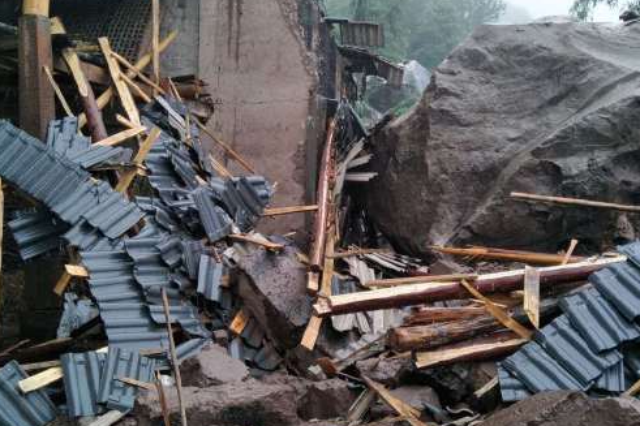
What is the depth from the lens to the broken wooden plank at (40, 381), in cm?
475.8
